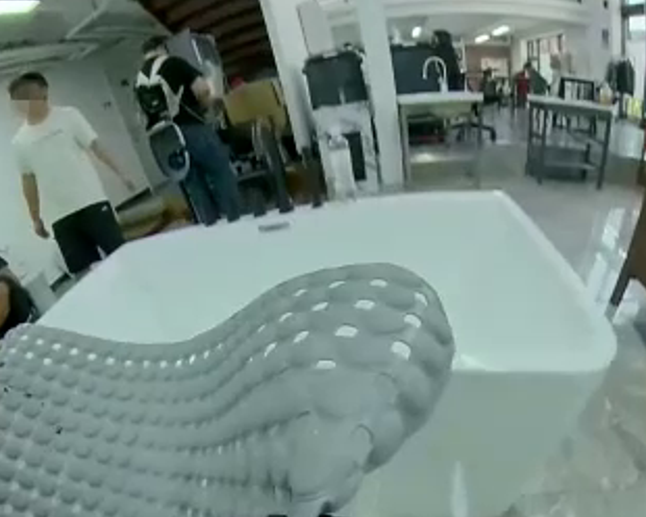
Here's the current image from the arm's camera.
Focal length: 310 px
### I need the actual distance from the surface at (x=515, y=184) to the surface at (x=549, y=136), not the on-screen one.
[A] 0.32 metres
[B] 0.67 metres
B

### For the log: distance between the surface at (x=405, y=115) and the surface at (x=140, y=90)?
[A] 1.05 metres
[B] 0.52 metres
[C] 4.39 metres
[D] 2.15 metres
D

### Say the depth of the surface at (x=549, y=136).
[A] 2.80 metres
[B] 0.92 metres
[C] 1.93 metres
[D] 1.34 metres
A

### How far is the surface at (x=278, y=99) located from the surface at (x=192, y=269)?
[A] 2.63 metres
[B] 5.05 metres
A

